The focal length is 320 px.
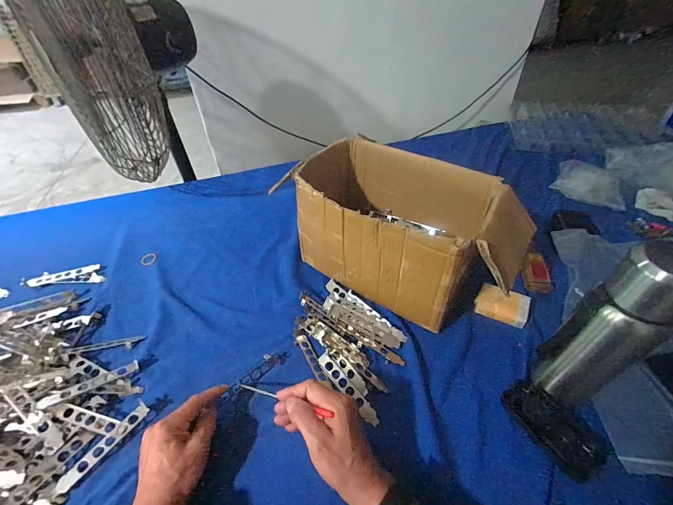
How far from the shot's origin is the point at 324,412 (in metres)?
0.341

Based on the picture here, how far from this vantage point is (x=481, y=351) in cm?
49.5

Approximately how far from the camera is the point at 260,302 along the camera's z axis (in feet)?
1.910

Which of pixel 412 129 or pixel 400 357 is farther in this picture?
pixel 412 129

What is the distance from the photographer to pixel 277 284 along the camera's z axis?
611 mm

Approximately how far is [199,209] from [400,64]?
2.751 ft

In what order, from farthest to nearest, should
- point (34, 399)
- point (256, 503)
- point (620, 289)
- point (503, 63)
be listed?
point (503, 63)
point (34, 399)
point (256, 503)
point (620, 289)

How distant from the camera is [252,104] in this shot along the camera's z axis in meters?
1.059

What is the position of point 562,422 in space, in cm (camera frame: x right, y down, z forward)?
(27.7, 20.9, 39.3)

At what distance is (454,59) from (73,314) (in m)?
1.323

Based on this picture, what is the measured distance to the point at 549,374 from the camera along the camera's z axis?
42.2 cm

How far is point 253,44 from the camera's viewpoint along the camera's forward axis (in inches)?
37.90

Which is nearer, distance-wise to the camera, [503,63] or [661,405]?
[661,405]

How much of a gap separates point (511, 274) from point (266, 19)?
3.163ft

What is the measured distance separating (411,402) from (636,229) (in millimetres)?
618

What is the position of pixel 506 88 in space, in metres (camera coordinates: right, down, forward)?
(0.663, -0.642, 1.252)

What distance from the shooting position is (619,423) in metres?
0.565

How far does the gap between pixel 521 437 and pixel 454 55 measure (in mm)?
1189

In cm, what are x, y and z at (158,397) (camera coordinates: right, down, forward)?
(-25.8, 20.9, 46.3)

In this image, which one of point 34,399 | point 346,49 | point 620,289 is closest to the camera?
point 620,289

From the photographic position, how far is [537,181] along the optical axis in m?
0.786

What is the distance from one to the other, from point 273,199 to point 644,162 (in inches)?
38.51

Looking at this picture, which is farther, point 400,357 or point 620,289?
point 400,357
